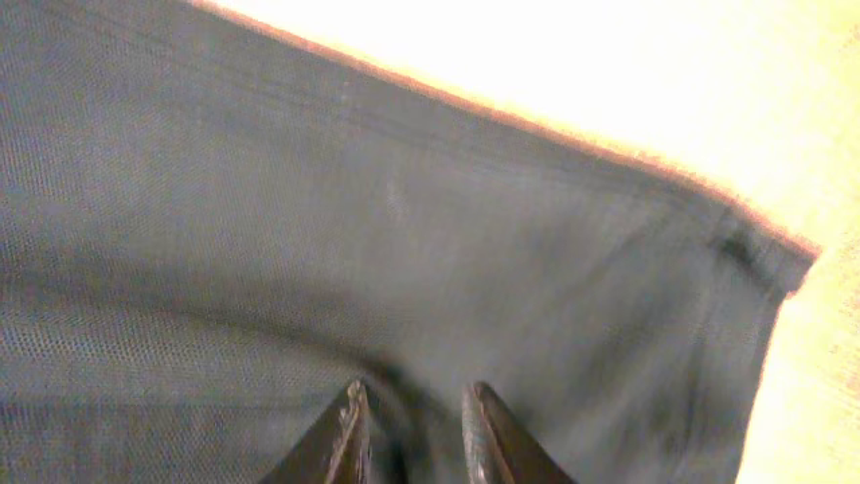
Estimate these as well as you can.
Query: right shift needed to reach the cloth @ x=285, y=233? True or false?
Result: false
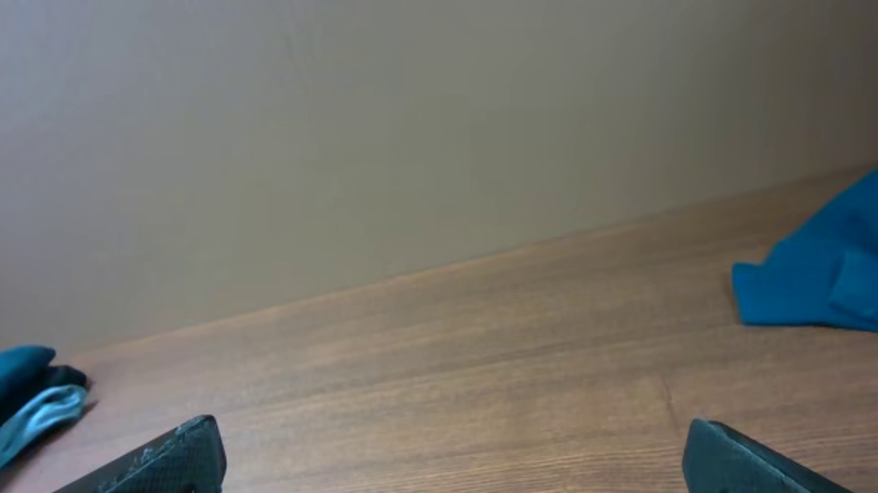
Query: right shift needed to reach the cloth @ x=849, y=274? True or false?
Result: true
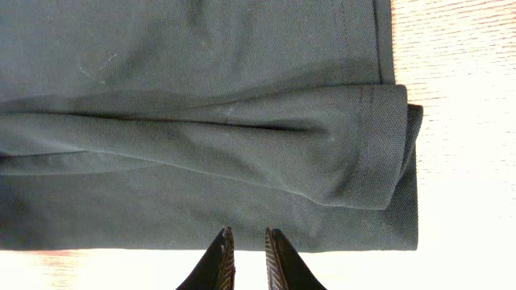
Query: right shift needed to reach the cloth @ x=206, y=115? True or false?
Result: false
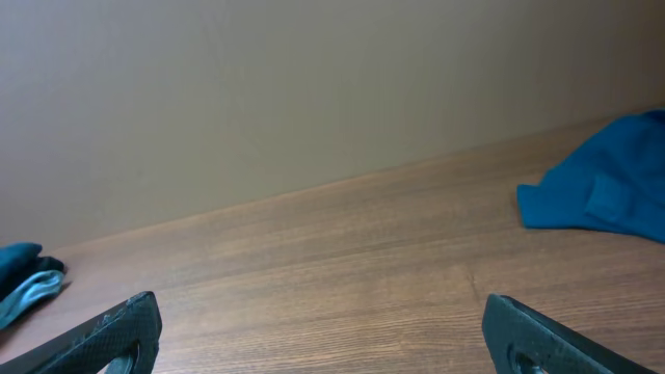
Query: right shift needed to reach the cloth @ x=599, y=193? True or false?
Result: true
